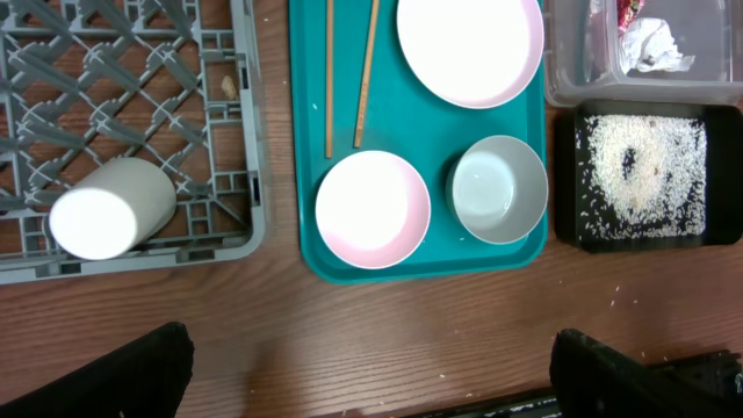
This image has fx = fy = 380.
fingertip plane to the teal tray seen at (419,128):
0.367 m
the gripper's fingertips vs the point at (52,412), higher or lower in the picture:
higher
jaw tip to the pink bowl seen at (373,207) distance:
0.319 m
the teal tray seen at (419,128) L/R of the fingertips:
right
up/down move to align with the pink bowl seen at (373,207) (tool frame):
down: 0.107 m
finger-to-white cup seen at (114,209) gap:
0.258 m
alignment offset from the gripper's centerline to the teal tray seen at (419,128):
right: 0.054 m, down: 0.036 m
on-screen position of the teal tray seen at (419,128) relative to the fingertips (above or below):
above
